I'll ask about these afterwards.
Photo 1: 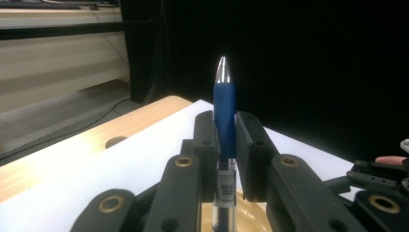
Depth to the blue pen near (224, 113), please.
10.2 cm.

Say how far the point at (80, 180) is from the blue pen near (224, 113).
30.0 cm.

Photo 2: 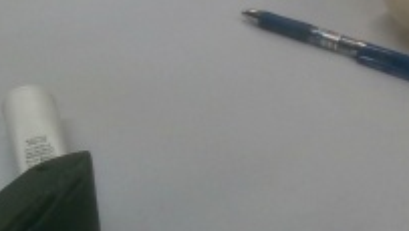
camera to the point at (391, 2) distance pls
29.4 cm.

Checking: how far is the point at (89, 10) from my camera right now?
33.0 cm.

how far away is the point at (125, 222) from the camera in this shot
18.5 cm.

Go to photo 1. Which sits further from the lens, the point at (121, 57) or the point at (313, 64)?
The point at (121, 57).

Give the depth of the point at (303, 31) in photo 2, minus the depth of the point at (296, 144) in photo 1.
-15.1 cm.

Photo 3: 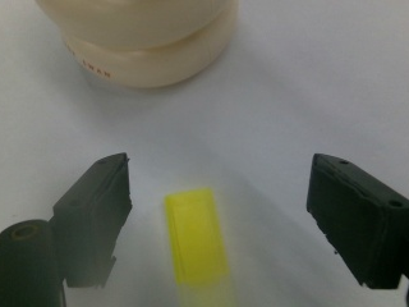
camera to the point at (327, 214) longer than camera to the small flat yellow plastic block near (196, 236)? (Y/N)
N.

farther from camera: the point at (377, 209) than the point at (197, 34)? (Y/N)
N.

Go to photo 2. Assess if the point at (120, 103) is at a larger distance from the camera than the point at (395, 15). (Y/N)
N.

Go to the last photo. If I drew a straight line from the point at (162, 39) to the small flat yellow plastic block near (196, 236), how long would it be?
9.0 cm.

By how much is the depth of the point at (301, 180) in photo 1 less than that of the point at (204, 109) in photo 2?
18.2 cm.

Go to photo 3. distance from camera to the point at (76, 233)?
6.7 cm.

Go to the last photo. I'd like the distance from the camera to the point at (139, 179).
14.6 cm.

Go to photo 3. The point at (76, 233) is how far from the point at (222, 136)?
10.0 cm.

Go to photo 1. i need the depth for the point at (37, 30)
83.9 cm.

